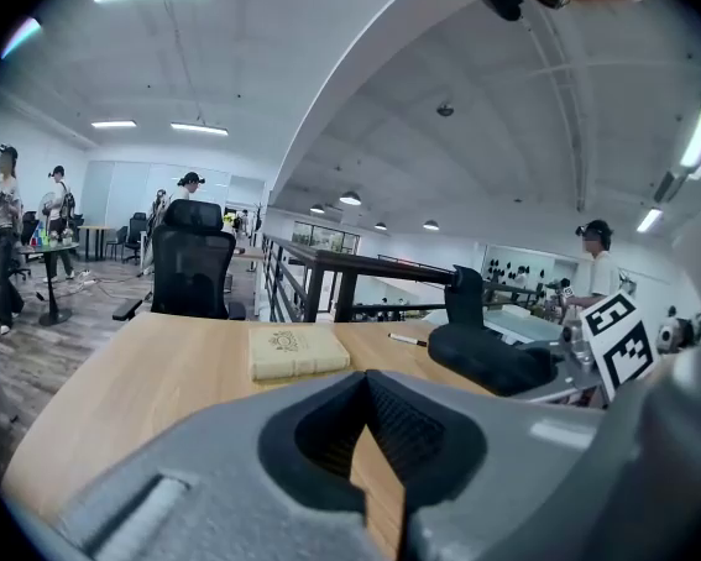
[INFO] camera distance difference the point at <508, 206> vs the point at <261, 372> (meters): 3.89
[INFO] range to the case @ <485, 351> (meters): 0.16
